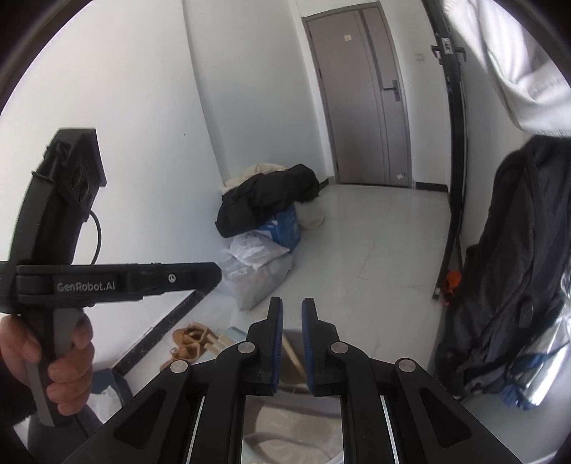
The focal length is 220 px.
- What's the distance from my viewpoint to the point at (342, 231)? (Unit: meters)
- About 1.48 metres
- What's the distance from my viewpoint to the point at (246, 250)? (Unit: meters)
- About 1.17 metres
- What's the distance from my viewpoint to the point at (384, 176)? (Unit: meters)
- About 2.06 metres
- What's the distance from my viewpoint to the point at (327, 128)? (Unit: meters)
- About 2.04 metres
